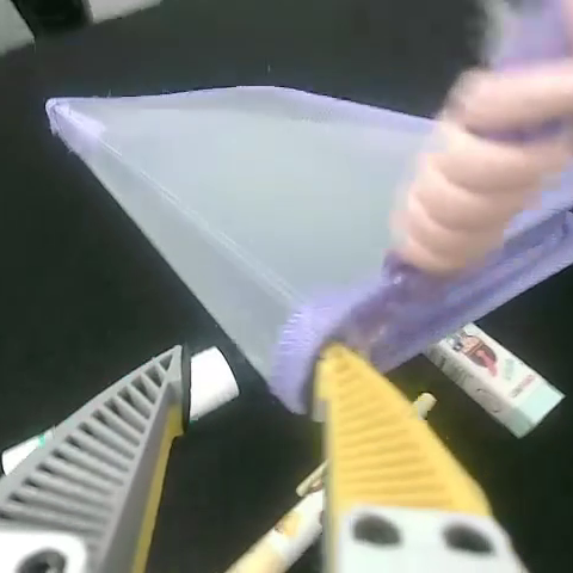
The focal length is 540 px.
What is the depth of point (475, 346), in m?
0.21
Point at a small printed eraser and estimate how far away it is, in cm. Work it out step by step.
Pixel: (481, 364)
Endpoints: (474, 400), (512, 354)
Apparent size = sqrt((512 - 474)^2 + (400 - 354)^2) = 60 px
True size ≈ 2.3 cm
Depth = focal length * true size / apparent size = 540 * 2.3 / 60 = 20.7 cm
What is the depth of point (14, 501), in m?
0.08
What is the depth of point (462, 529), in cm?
7.9
